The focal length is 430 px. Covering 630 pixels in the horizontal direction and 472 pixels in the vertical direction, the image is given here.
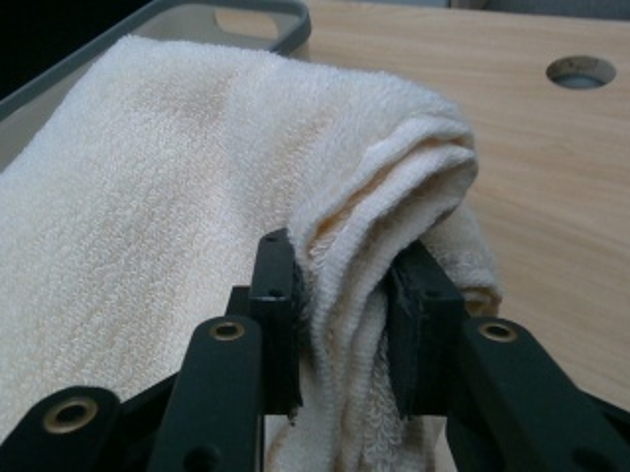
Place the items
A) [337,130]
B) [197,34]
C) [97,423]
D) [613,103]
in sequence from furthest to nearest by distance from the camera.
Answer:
[197,34] > [613,103] > [337,130] > [97,423]

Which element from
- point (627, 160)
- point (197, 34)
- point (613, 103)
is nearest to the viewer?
point (627, 160)

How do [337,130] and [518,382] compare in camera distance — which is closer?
[518,382]

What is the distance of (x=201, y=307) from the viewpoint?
0.102m

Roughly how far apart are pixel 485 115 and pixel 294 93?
11.69 inches

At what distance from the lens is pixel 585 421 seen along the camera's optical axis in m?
0.051

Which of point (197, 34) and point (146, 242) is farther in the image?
point (197, 34)

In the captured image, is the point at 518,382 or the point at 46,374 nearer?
the point at 518,382

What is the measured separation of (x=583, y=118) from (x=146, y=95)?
1.071 ft

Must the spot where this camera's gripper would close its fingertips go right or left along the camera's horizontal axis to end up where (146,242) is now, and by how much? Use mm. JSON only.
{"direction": "left", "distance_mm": 47}

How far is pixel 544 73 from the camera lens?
0.365 m

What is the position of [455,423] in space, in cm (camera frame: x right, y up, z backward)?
(2.4, -3.3, -7.5)

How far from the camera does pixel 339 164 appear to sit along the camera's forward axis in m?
0.084

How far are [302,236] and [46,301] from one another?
6.5 centimetres

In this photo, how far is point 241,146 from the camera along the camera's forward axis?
9.9 centimetres

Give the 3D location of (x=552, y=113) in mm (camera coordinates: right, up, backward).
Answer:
(182, 95, -334)

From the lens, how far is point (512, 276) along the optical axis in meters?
0.254

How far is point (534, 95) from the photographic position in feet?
1.150

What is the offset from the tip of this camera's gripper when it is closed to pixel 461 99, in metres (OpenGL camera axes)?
(0.119, 0.122, -0.252)

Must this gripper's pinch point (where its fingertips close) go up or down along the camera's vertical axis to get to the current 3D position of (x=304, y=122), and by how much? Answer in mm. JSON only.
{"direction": "up", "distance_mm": 30}

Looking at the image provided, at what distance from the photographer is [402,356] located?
0.263 ft

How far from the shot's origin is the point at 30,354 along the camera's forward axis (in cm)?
9.5

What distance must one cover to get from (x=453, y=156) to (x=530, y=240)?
0.218 meters

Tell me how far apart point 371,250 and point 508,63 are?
37.5 centimetres

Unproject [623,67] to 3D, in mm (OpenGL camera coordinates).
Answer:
(247, 135, -351)

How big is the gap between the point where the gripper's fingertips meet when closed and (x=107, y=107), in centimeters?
7.5

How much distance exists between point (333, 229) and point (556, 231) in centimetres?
23.4
